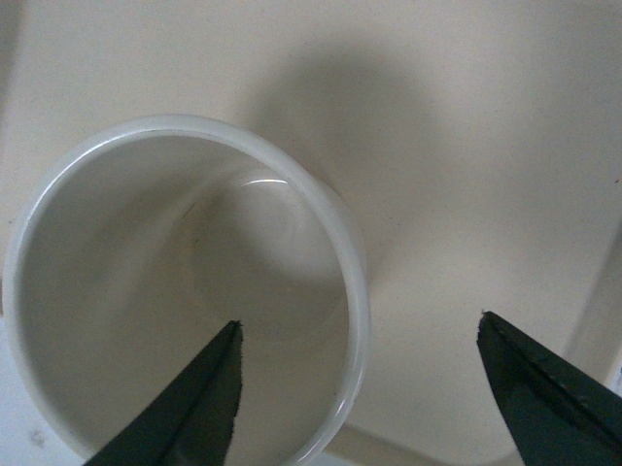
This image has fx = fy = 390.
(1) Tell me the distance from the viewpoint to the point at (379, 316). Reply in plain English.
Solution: Roughly 16.9 cm.
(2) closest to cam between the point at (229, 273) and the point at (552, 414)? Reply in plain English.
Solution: Looks like the point at (552, 414).
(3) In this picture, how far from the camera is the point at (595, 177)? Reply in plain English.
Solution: It's 15.0 cm away.
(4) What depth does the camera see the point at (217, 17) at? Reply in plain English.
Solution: 17.0 cm, roughly.
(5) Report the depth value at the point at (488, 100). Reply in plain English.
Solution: 15.4 cm from the camera.
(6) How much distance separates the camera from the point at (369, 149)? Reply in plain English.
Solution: Roughly 16.3 cm from the viewpoint.
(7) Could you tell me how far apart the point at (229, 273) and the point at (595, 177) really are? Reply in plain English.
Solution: I'd say 15.5 cm.
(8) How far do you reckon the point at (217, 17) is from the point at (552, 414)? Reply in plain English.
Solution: It comes to 18.6 cm.
